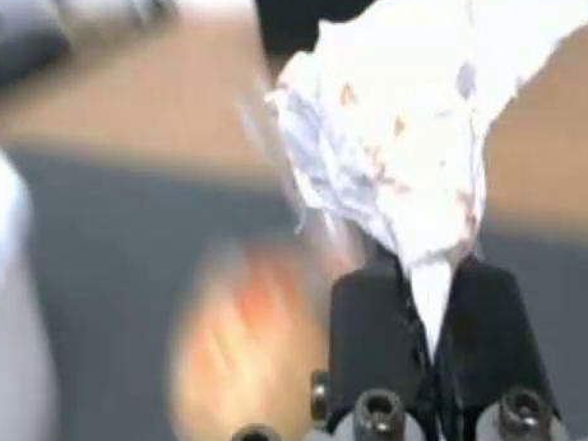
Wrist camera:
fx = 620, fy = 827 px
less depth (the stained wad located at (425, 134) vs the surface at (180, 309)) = The stained wad located at (425, 134).
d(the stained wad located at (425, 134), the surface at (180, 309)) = 24.2 cm.
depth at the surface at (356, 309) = 11.2 cm.
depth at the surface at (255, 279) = 25.4 cm.
